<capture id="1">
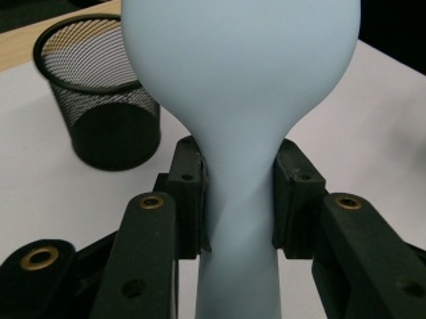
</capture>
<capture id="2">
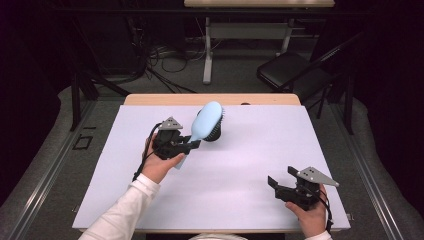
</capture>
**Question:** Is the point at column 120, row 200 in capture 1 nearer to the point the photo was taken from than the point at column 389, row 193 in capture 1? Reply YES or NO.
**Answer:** YES

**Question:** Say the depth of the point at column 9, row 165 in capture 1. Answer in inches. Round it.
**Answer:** 10 inches

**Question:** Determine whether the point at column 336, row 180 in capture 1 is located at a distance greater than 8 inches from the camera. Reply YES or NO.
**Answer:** YES

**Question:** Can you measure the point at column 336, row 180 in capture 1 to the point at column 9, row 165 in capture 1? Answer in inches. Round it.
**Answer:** 12 inches

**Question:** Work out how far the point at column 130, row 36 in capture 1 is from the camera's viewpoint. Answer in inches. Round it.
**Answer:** 3 inches

